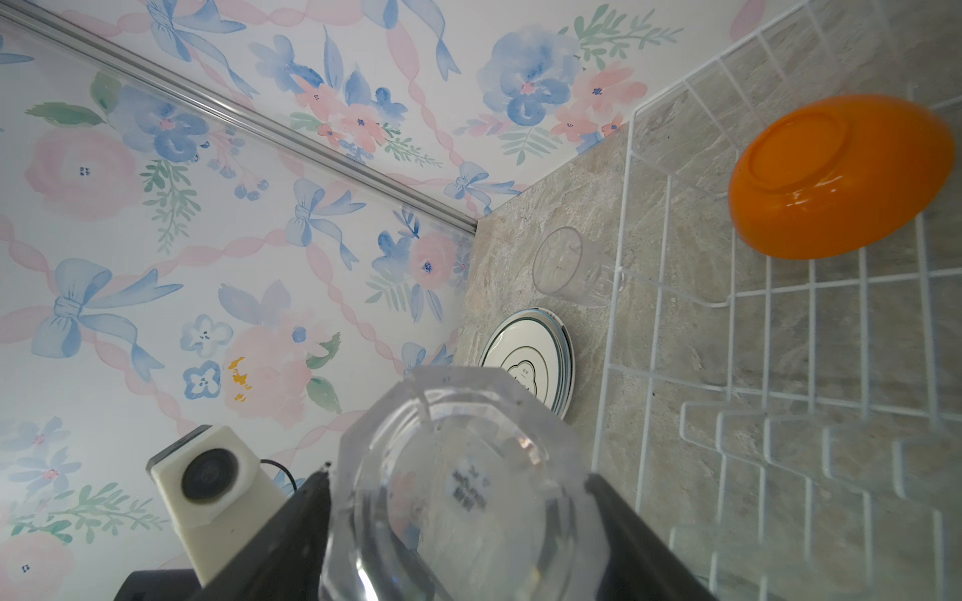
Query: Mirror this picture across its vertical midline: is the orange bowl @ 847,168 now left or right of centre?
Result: left
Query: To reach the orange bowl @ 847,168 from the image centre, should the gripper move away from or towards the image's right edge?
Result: towards
